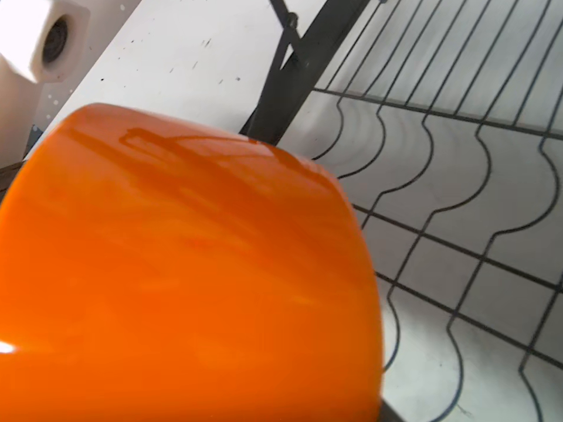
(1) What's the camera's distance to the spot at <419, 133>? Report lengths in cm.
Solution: The depth is 33.1cm.
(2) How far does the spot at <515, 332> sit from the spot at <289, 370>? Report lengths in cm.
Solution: About 24.0cm.
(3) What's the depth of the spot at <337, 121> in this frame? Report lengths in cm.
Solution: 36.5cm or so.
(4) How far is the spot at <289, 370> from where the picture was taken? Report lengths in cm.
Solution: It's about 7.2cm away.
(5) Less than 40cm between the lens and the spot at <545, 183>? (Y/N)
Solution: Y
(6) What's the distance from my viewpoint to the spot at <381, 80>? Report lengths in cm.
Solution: Looks like 36.6cm.
